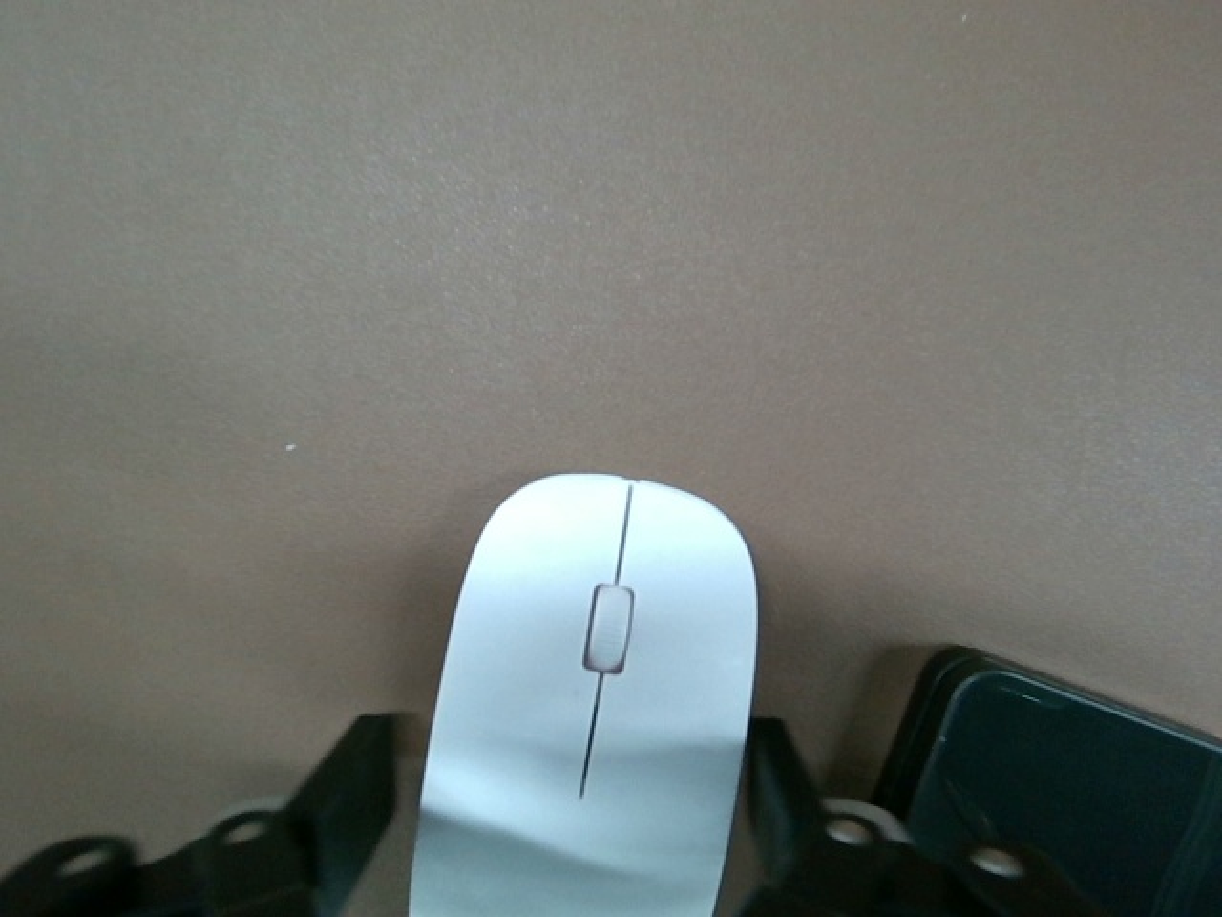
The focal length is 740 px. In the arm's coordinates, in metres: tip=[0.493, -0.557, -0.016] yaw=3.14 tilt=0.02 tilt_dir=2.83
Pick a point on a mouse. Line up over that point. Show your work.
Mouse: at (598, 707)
Spot straight below the gripper: (570, 746)
Gap right in the image ~ 0.007 m
Gap up in the image ~ 0.020 m
Image right, in the arm's axes = (cos(yaw), sin(yaw)) = (cos(3.14), sin(3.14)) = (-1.000, 0.002)
Image up, in the arm's axes = (-sin(yaw), cos(yaw)) = (-0.002, -1.000)
Move = gap right * image right + gap up * image up = 0.007 * (-1.000, 0.002) + 0.020 * (-0.002, -1.000) = (-0.007, -0.020) m
Goal = tip + move = (0.493, -0.557) + (-0.007, -0.020) = (0.486, -0.577) m
Distance to move = sqrt((-0.007)**2 + (-0.020)**2) = 0.021 m
Lined up before moving (within 0.02 m)? 0.021 >= 0.02, so no
